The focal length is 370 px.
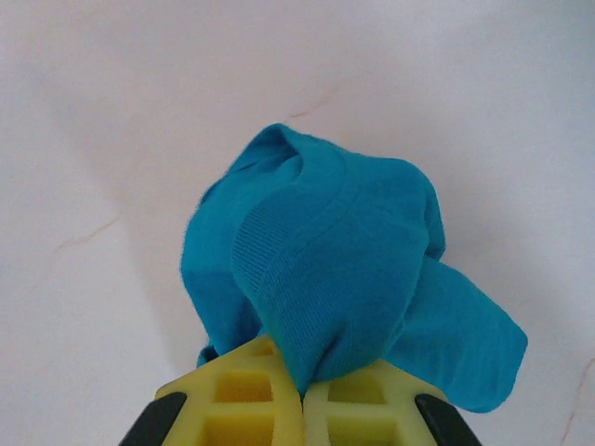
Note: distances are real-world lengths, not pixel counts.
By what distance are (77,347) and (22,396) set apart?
0.078 metres

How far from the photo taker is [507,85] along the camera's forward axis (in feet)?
0.817

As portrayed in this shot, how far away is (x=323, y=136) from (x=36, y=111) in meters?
0.299

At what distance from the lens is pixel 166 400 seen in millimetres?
62

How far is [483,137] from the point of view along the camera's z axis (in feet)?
0.821

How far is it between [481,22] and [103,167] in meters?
0.333

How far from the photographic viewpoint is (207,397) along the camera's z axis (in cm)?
6.3

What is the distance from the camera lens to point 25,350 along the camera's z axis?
344 millimetres

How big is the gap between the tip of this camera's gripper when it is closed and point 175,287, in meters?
0.235

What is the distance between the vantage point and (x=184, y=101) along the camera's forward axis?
0.319 meters

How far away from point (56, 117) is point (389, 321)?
40.3cm

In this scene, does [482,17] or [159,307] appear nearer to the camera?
[482,17]

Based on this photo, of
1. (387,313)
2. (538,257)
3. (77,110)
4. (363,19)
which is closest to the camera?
(387,313)

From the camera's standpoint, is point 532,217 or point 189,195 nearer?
point 532,217

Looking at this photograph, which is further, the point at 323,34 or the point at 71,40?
the point at 71,40

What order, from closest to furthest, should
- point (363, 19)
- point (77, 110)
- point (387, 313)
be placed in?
point (387, 313) → point (363, 19) → point (77, 110)

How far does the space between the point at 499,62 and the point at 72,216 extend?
0.379m

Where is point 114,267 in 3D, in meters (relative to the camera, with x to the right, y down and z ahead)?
(-0.161, 0.039, 0.324)

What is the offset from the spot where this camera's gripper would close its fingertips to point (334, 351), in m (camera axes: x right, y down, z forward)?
(0.006, -0.009, -0.025)

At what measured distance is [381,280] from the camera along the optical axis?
76 mm

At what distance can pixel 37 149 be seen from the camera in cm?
36.1

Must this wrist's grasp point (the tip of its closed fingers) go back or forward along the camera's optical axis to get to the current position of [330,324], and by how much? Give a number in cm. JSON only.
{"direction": "back", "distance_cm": 2.5}

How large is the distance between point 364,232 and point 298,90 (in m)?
0.235

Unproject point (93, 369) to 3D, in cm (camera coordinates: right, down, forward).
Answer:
(-17.9, 13.0, 32.1)

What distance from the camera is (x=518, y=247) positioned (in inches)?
9.40

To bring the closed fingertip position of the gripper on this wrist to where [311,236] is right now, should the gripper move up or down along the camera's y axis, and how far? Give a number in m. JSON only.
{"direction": "up", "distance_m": 0.031}

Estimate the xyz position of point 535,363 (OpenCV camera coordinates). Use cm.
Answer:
(15.3, 9.0, 23.1)
